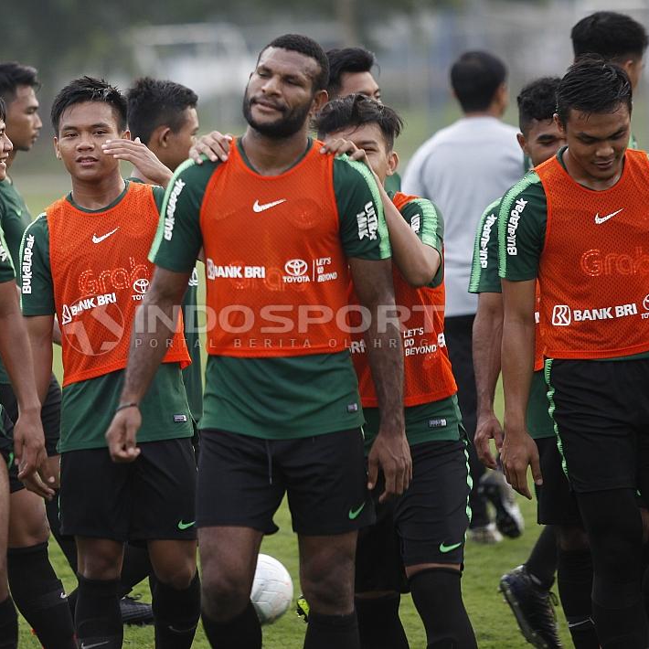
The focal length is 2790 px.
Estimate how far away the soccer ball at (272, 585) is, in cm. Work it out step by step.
Edge pixels: (277, 559), (264, 625)
Physical size ≈ 32.4 cm
Apparent size = √((277 - 264)² + (625 - 559)²) = 67 px
Distance = focal length × physical size / apparent size = 2790 × 32.4 / 67 = 1349.2 cm
